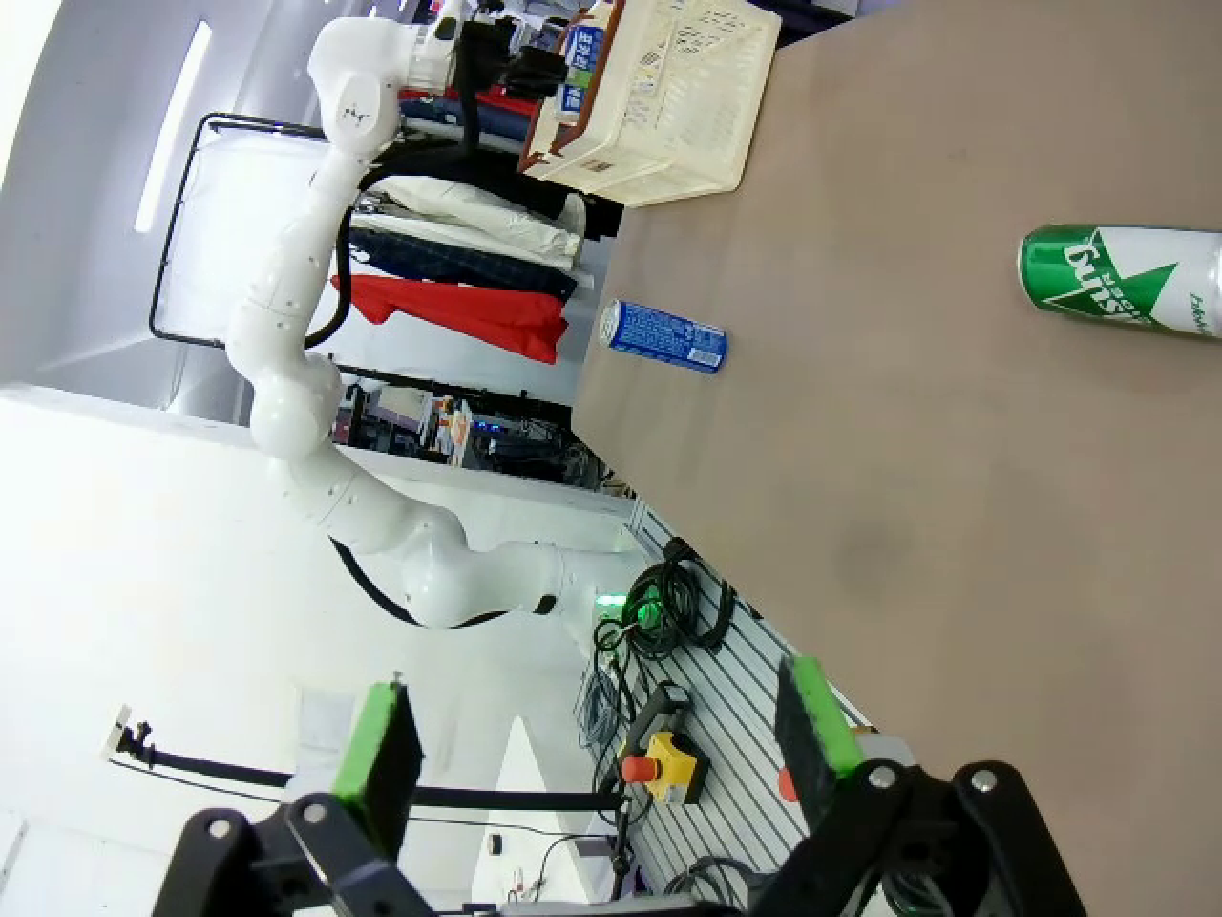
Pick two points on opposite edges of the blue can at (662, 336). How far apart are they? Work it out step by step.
Real size ≈ 5.1 cm
Endpoints: (656, 360), (669, 314)
Size in pixels = √((669 - 656)² + (360 - 314)²) = 48 px
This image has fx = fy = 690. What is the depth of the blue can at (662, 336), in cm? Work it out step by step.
Distance from the camera = focal length · real size / size in pixels = 690 · 5.1 / 48 = 73.3 cm
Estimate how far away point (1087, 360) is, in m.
0.328
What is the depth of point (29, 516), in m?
1.633
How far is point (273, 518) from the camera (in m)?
1.943
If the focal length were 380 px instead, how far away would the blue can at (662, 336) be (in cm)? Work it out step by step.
Distance from the camera = focal length · real size / size in pixels = 380 · 5.1 / 48 = 40.4 cm
